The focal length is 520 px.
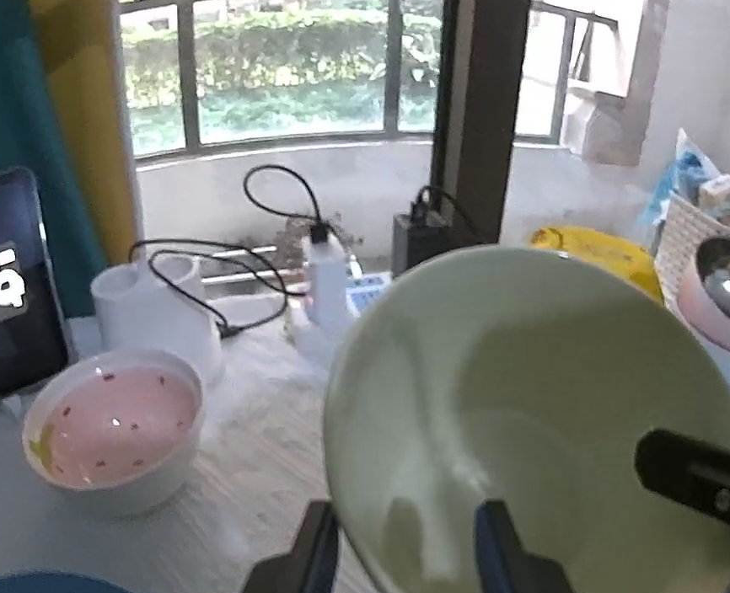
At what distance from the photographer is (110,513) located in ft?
0.823

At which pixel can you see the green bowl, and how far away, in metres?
(533, 434), 0.164 metres

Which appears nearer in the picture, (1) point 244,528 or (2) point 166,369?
(1) point 244,528

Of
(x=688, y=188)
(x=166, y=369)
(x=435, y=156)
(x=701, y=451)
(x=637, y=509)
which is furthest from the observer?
(x=435, y=156)

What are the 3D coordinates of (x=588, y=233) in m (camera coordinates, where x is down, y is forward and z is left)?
(-0.066, 0.461, -0.211)

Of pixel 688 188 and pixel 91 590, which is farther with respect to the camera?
pixel 688 188

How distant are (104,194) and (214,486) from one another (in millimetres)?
253

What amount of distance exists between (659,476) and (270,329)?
0.355 meters

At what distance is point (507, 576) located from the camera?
0.080 meters

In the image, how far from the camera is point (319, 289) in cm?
38.8

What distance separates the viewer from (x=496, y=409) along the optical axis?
0.167 meters

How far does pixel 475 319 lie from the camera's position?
0.159 meters

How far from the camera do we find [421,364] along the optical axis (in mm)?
155

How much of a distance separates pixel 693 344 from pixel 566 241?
1.085ft

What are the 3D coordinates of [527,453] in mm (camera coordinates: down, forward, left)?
(52, 162, -55)

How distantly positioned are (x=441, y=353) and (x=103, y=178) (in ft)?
1.116

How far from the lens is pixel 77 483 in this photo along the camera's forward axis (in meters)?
0.272

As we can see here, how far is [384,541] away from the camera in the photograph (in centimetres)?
13.0
